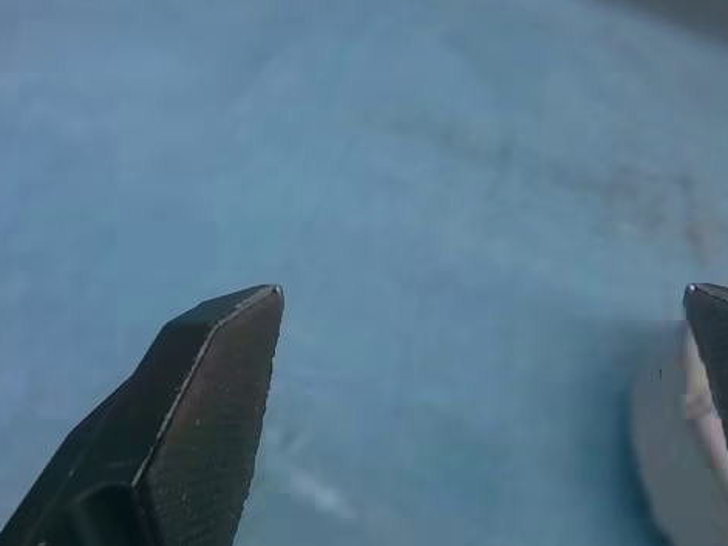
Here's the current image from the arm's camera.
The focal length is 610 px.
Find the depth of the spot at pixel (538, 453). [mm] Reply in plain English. From the lens, the spot at pixel (538, 453) is about 170 mm away.
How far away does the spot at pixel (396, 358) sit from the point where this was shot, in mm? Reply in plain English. From where the picture was taken, the spot at pixel (396, 358) is about 181 mm away.
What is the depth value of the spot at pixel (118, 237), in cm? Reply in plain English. From where the picture was taken, the spot at pixel (118, 237) is about 18.8 cm away.
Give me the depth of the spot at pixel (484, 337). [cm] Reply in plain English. The camera sees the spot at pixel (484, 337) at a depth of 19.2 cm.
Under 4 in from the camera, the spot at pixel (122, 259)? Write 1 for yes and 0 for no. 0
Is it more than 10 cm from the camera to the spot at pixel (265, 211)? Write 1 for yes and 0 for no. 1
